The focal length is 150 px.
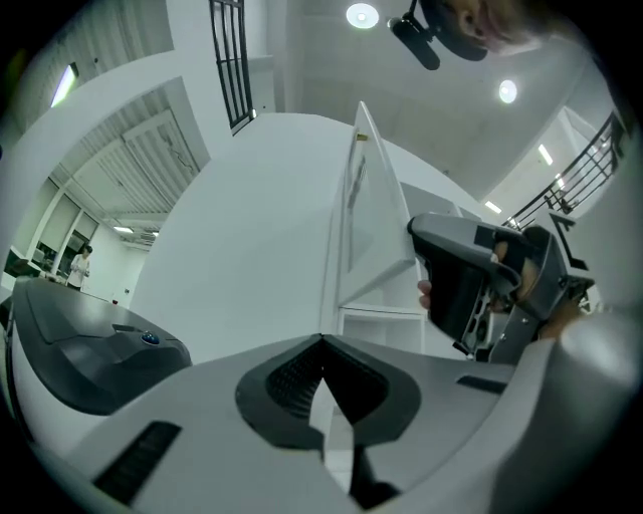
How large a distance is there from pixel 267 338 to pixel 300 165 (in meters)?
1.144

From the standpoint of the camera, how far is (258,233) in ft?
2.497

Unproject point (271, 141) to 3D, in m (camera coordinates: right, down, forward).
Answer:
(-0.459, -1.135, 1.204)

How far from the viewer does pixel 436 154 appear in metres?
3.351

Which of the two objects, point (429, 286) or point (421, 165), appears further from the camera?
point (421, 165)

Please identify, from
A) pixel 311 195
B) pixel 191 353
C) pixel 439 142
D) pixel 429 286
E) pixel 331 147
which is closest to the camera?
pixel 429 286

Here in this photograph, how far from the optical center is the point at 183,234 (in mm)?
728

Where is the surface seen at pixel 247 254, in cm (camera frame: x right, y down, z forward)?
(-35.5, -2.4, 70.7)

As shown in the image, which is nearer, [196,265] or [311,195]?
[196,265]

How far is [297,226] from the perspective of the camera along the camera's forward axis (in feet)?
2.619

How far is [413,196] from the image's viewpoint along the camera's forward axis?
2.385 ft

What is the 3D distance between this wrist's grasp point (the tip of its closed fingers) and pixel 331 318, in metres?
0.310

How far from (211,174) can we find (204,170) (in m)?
0.135

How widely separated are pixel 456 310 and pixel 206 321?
0.812 meters

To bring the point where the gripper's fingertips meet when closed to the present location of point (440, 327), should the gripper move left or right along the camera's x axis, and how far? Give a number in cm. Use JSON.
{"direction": "right", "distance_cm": 11.6}

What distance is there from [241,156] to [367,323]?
5.017 ft

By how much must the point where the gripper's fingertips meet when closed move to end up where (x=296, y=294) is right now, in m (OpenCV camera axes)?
(-0.108, 0.101, 0.539)

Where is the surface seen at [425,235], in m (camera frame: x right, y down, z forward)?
(0.096, -0.022, 0.122)

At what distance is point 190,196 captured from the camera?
0.856 metres

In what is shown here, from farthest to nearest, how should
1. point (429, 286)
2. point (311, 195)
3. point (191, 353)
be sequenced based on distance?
point (311, 195)
point (191, 353)
point (429, 286)

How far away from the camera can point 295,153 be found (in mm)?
1114

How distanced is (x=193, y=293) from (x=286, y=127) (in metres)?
1.829

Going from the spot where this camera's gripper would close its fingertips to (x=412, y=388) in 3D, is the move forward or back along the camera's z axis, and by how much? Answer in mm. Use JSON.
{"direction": "back", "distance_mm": 67}

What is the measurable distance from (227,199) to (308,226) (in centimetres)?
57.4

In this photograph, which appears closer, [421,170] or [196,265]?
[196,265]

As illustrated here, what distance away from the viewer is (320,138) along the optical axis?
1.288 meters

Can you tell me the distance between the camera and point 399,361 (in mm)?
60
